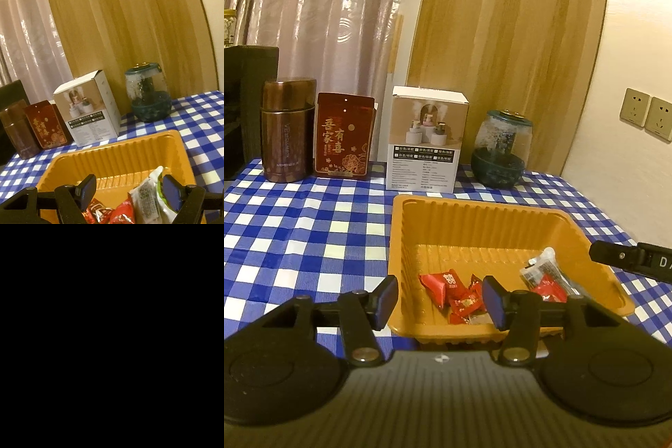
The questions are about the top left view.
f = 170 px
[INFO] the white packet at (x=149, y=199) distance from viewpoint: 22 centimetres
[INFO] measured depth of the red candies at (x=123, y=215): 20 centimetres
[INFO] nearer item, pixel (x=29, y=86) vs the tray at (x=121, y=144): the tray at (x=121, y=144)
